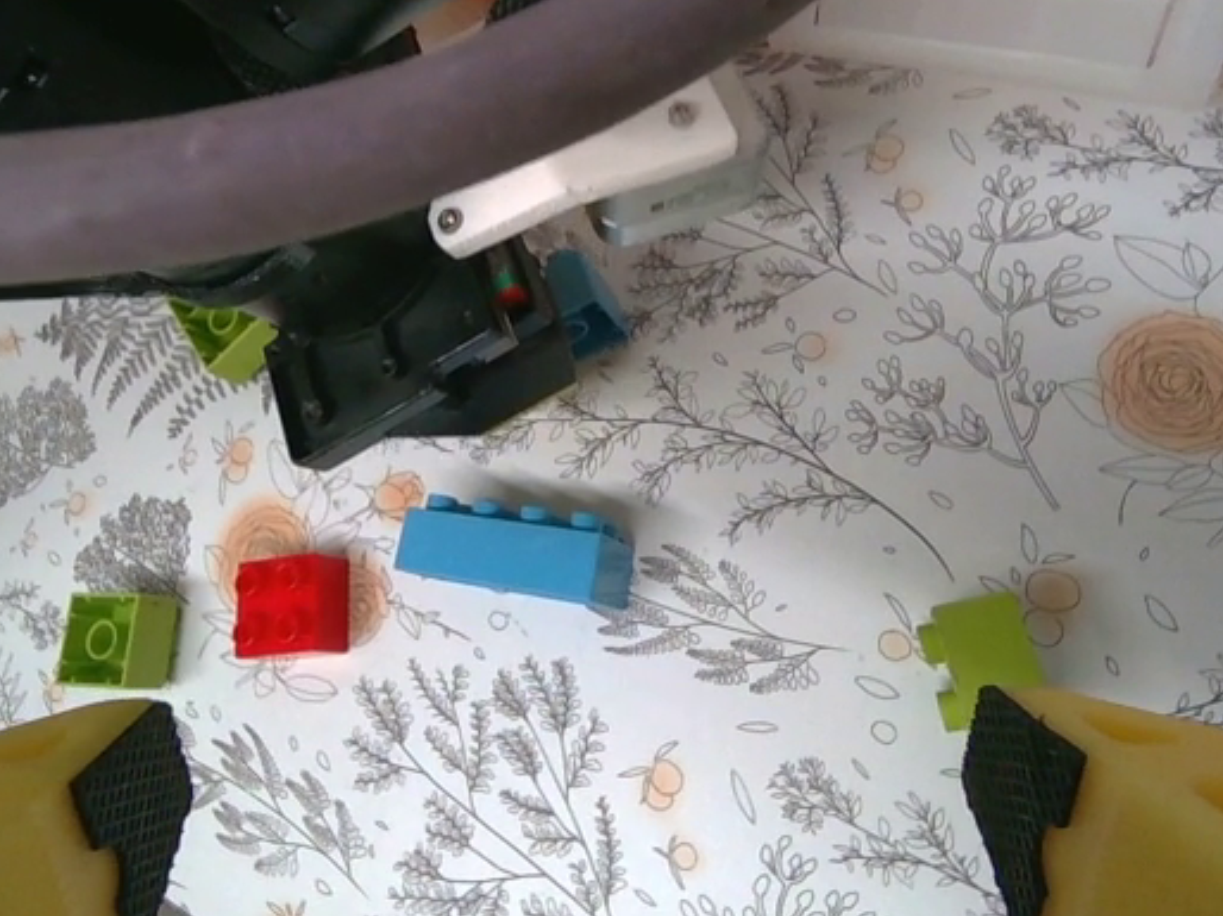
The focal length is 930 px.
Does dragging the small red lego @ (296, 598) rightward take it away from the middle of the image?
Answer: No.
Left or right: which direction should I push the small green lego @ (976, 634) to close its gap with the photo's centre line?
Answer: Left.
Imagine looking back at the camera from the far side of the scene. Would the small green lego @ (976, 634) be on your right or left compared to the small red lego @ (296, 598)?
Answer: Left.
